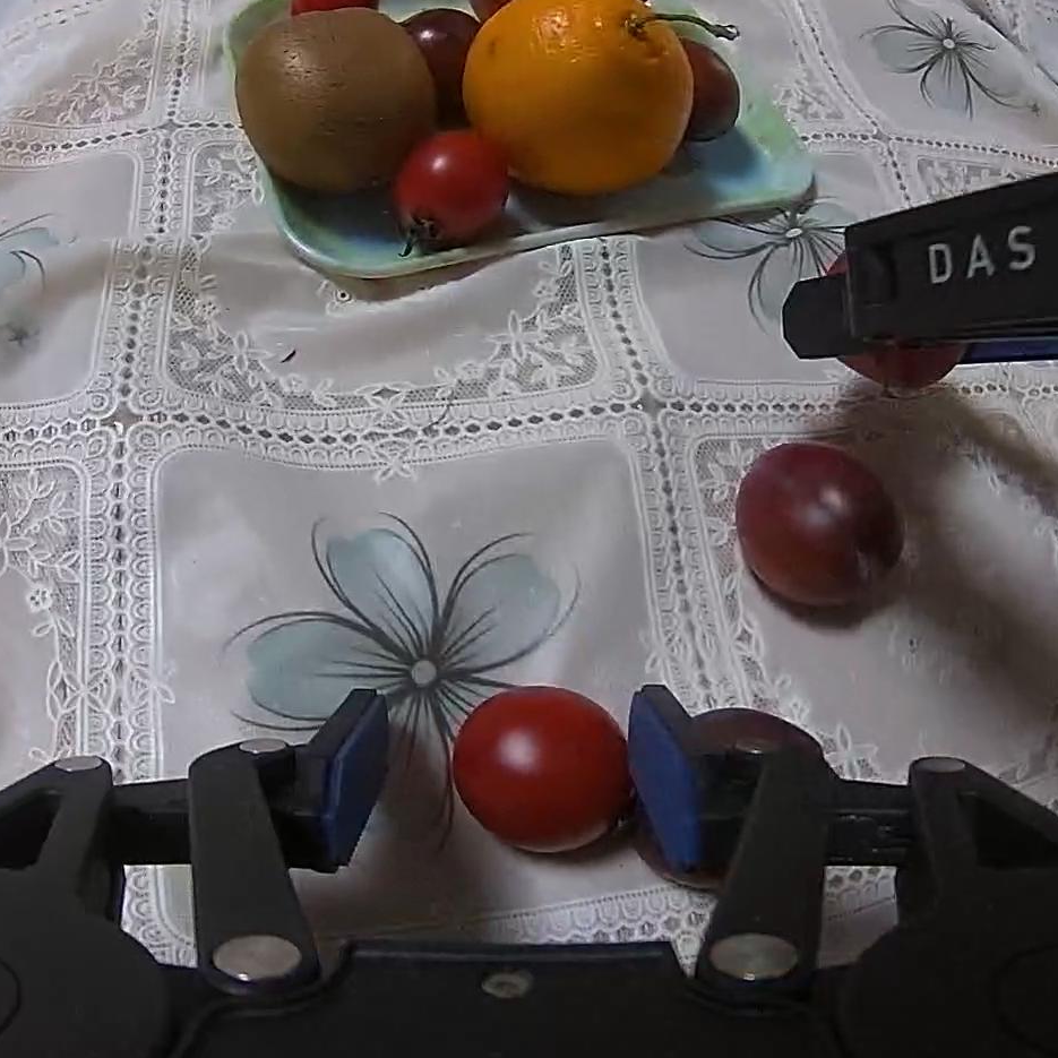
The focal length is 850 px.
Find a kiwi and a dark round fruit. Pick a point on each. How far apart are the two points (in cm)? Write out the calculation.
Kiwi: at (334, 87), depth ~ 21.2 cm
Dark round fruit: at (818, 526), depth ~ 18.4 cm
Offset in the image plane ~ 17.1 cm
Depth offset = 21.2 - 18.4 = 2.8 cm
Straight-line distance = sqrt(offset in the image plane**2 + depth offset**2) = sqrt(17.1**2 + 2.8**2) = 17.3 cm
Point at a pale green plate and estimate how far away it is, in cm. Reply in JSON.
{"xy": [756, 169], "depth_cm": 27.9}
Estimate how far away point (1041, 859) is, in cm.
7.1
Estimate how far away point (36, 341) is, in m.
0.19
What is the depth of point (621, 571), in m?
0.20
